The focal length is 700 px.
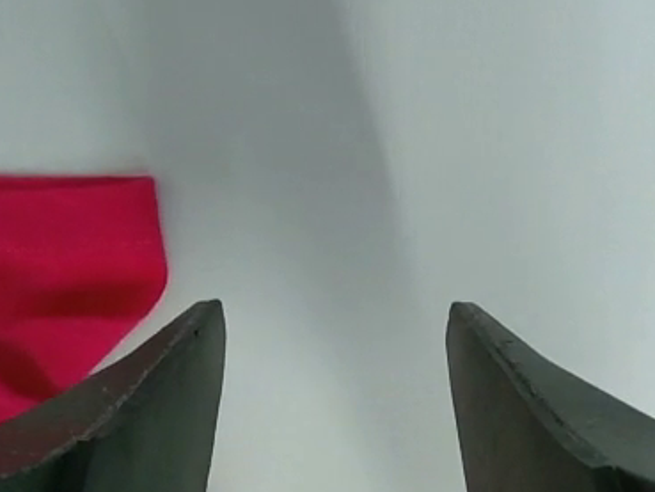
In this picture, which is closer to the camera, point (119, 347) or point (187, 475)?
point (187, 475)

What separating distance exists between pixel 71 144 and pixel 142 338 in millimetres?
54

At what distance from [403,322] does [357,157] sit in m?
0.046

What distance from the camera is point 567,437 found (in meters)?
0.078

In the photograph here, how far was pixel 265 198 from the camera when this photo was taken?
7.07 inches

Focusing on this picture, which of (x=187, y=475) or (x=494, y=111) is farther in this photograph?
(x=494, y=111)

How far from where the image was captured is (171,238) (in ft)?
0.594

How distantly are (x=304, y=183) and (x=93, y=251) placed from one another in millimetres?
57

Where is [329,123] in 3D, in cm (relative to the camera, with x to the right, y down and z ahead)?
(0.0, -3.0, 17.6)

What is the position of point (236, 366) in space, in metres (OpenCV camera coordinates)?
(-0.025, 0.033, 0.188)

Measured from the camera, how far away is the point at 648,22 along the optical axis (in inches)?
6.89

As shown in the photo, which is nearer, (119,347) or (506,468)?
(506,468)

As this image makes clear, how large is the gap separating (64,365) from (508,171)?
13.0 cm

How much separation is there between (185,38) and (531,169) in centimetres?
9.3

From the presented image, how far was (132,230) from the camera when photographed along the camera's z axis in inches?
7.08

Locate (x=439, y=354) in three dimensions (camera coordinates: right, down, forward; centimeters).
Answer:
(3.1, 3.0, 19.1)

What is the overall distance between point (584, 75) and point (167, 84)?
10.4cm

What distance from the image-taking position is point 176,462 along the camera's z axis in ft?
0.338

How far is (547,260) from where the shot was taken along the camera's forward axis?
187mm

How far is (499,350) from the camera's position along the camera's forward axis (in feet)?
0.366

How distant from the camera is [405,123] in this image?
177 millimetres
